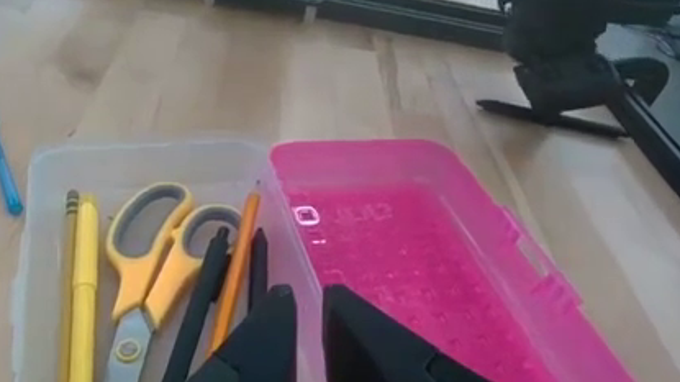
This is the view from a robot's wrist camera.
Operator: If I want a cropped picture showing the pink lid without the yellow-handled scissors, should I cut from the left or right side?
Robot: left
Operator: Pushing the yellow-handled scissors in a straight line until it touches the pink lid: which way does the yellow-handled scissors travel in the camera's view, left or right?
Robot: right
